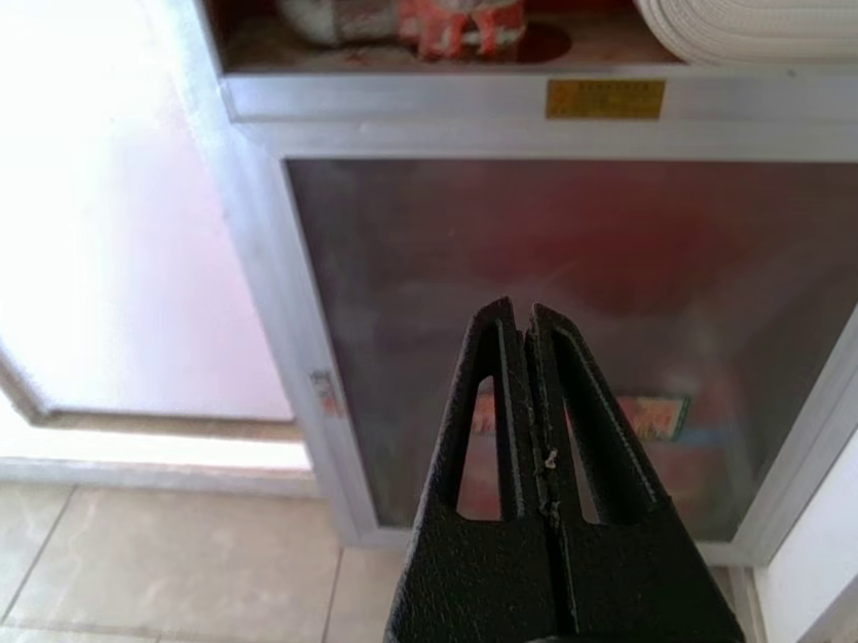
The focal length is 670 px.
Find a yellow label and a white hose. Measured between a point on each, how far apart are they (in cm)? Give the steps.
Yellow label: pixel (579, 100), depth ≈ 52.4 cm
White hose: pixel (734, 17), depth ≈ 50.1 cm
Gap across the image ≈ 12.7 cm
Depth gap = 52.4 - 50.1 = 2.3 cm
Distance = √(gap across the image² + depth gap²) = √(12.7² + 2.3²) = 12.9 cm
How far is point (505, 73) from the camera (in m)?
0.516
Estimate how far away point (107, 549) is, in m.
1.281
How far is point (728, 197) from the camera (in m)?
0.577
